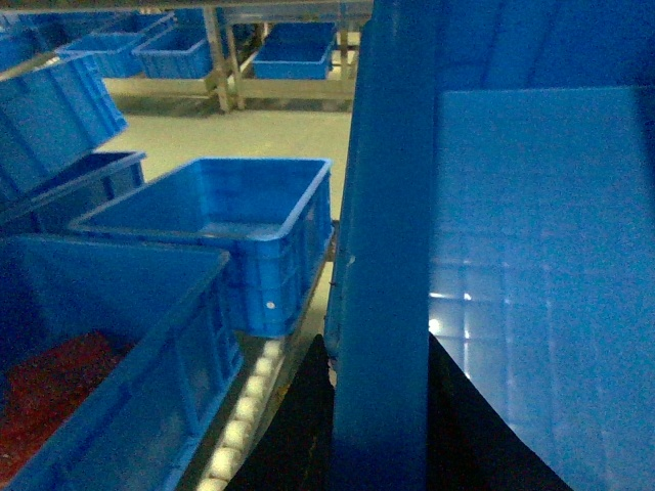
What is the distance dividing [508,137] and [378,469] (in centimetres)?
25.1

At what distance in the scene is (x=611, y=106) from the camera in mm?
271

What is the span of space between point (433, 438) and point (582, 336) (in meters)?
0.185

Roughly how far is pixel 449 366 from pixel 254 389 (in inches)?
19.24

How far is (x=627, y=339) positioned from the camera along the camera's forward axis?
0.221 m

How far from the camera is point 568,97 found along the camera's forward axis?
10.77 inches

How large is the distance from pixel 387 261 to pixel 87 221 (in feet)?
2.168

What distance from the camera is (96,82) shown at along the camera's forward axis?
0.854m

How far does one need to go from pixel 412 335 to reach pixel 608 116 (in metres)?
0.274

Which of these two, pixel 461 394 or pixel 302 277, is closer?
pixel 461 394

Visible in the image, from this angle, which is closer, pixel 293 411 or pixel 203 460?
pixel 293 411

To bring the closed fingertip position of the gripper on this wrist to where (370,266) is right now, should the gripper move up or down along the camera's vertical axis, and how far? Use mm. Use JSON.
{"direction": "up", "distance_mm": 20}

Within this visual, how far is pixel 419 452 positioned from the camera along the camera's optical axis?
6.6 cm

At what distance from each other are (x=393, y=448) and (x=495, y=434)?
0.055 ft

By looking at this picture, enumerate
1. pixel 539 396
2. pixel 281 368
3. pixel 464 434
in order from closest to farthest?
1. pixel 464 434
2. pixel 539 396
3. pixel 281 368

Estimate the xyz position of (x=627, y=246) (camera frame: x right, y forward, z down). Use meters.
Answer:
(0.170, 0.240, -0.005)

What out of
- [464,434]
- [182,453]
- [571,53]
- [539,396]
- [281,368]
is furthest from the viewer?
[281,368]

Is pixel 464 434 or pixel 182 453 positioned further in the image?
pixel 182 453

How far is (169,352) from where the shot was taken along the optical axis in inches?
15.04

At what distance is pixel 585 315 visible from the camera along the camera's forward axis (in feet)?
0.735

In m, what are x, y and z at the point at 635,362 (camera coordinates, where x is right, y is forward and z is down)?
(0.158, 0.219, 0.058)

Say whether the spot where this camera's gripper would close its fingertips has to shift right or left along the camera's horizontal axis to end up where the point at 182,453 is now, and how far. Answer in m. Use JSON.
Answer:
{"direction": "left", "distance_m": 0.167}

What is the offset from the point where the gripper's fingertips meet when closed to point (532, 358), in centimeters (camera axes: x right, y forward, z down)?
(9.3, 11.5, 3.2)

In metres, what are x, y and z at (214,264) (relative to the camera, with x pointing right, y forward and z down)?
(-0.138, 0.468, 0.012)

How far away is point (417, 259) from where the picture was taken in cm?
8.1

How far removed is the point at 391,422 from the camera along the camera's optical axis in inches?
2.66

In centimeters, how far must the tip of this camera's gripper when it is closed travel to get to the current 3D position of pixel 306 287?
59.4
